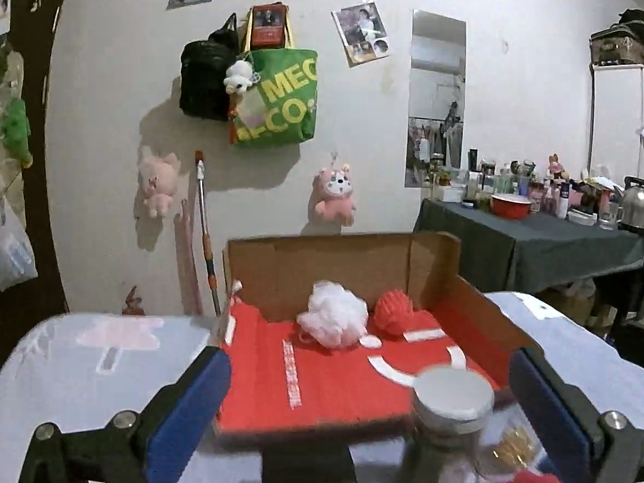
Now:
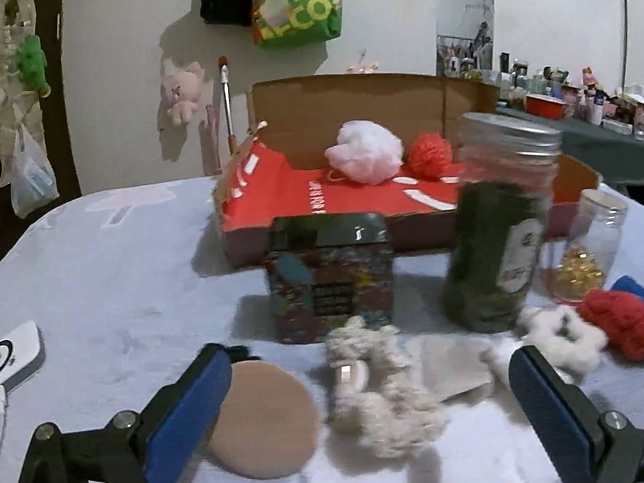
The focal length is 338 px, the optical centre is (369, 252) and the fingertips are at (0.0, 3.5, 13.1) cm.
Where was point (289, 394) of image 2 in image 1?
out of view
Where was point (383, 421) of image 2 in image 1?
out of view
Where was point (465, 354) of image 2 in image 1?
out of view
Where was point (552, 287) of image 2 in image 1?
[492, 460]
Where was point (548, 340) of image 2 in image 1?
out of view
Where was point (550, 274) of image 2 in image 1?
[491, 450]
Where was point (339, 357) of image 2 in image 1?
out of view
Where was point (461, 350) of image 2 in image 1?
out of view
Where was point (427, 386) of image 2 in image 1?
out of view
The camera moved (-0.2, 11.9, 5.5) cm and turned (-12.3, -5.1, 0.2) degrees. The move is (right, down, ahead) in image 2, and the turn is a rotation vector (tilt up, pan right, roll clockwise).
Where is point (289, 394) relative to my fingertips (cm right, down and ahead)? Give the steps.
Same point in image 1: out of view, so can't triangulate
Depth by eye: about 12.9 cm
Right of the camera: about -3.3 cm
Down from the camera: about 5.9 cm
From the fingertips = (right, down, depth) - fingertips = (-3.3, 5.9, 12.9) - (0.0, 3.5, 13.1) = (-3.3, 2.4, -0.2) cm
Between the fingers? no
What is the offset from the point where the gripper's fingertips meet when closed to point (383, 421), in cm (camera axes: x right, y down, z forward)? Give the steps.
Same point in image 1: out of view, so can't triangulate
Depth by eye: about 11.6 cm
Right of the camera: about 0.6 cm
Down from the camera: about 6.4 cm
From the fingertips = (right, down, depth) - fingertips = (0.6, 6.4, 11.6) - (0.0, 3.5, 13.1) = (0.6, 2.9, -1.5) cm
Between the fingers? no
